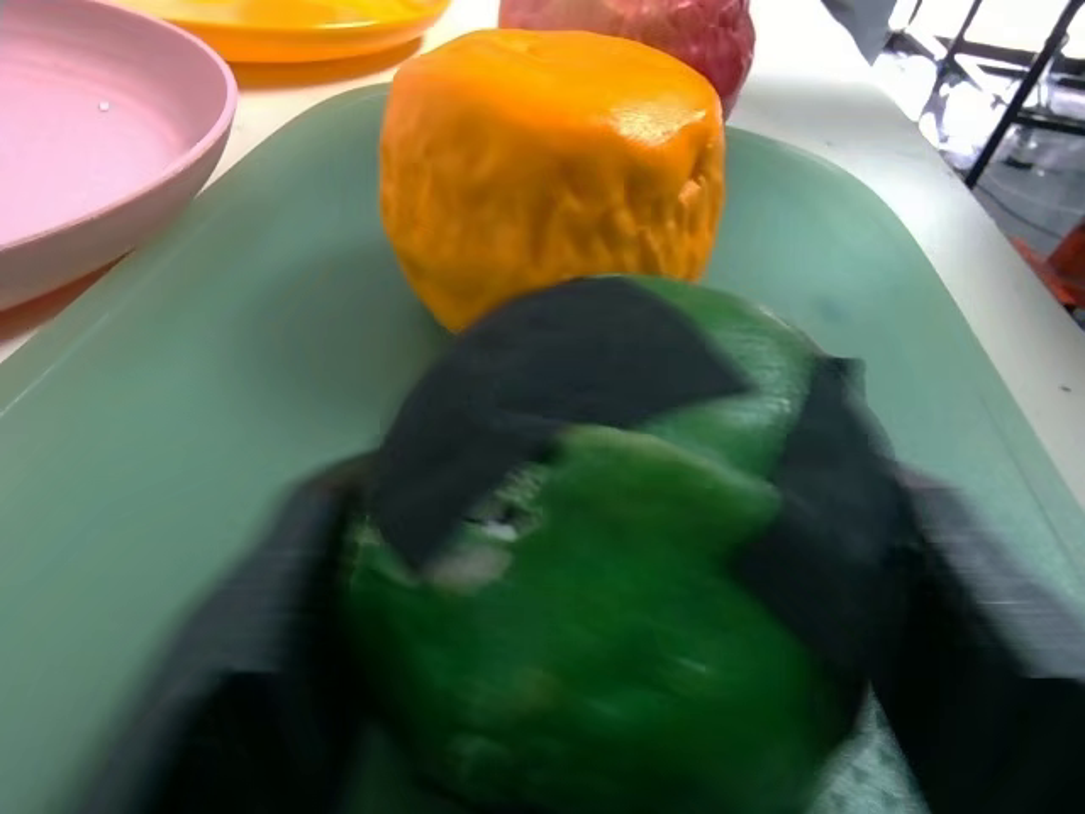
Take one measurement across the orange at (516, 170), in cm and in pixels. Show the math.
True span ≈ 6.3 cm
Edges: (382, 199), (722, 127)
Apparent span = √((722 - 382)² + (199 - 127)²) = 348 px
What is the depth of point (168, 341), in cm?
13.5
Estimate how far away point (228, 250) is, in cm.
16.0
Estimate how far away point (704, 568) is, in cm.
5.7
